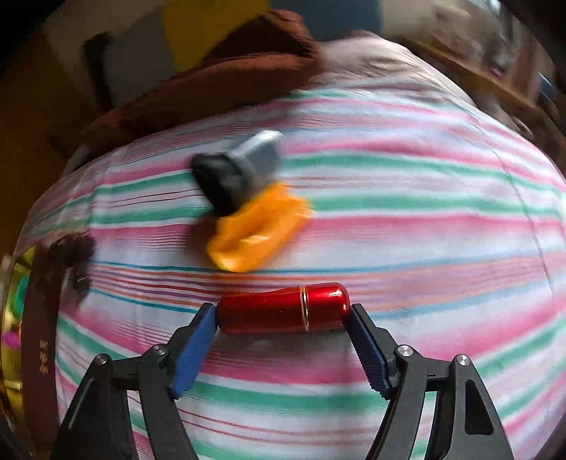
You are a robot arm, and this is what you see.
How far off is the red metallic cylinder from whoever took this picture? Answer in m.
Answer: about 0.104 m
How wide is the red metallic cylinder from the gripper's point of view? Answer in m.
Answer: about 0.023 m
